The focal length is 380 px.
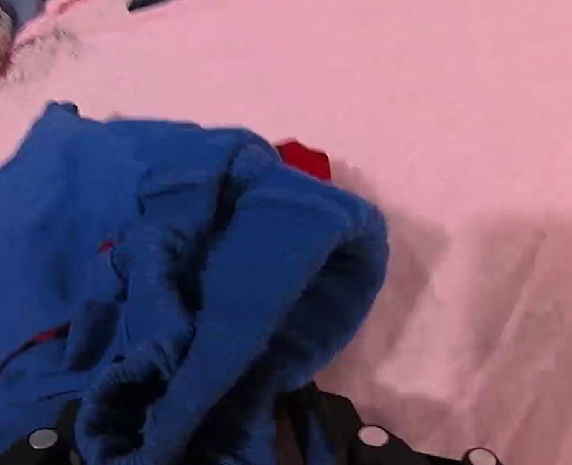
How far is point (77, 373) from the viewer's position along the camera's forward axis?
103 mm

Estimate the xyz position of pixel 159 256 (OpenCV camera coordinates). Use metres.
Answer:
(-0.032, 0.006, 0.093)

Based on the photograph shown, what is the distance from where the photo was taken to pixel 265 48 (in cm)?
23.4

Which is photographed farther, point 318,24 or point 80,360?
point 318,24

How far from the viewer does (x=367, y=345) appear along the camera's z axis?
0.408 ft

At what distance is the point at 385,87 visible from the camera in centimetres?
18.2

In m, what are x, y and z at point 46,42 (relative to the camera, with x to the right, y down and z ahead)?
(-0.365, -0.322, 0.474)

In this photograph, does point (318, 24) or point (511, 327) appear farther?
point (318, 24)

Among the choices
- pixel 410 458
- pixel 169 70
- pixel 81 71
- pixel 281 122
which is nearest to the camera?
pixel 410 458

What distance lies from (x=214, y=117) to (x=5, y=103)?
0.435 metres

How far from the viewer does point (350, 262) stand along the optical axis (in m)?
0.100

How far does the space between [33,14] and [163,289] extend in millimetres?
744

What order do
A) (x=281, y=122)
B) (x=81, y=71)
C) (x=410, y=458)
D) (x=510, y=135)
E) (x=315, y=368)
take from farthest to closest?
(x=81, y=71), (x=281, y=122), (x=510, y=135), (x=315, y=368), (x=410, y=458)

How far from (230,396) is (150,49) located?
0.312 meters

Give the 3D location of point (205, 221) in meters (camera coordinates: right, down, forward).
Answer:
(-0.021, -0.003, 0.099)

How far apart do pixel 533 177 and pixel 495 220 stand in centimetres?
2.9

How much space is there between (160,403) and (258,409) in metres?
0.025

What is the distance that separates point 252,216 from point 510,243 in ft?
0.318

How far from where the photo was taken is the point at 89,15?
431 mm

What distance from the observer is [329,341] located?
0.328 ft

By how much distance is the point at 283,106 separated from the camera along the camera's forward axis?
0.200 metres

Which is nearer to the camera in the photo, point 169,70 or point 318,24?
point 318,24

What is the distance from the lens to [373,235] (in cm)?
9.9
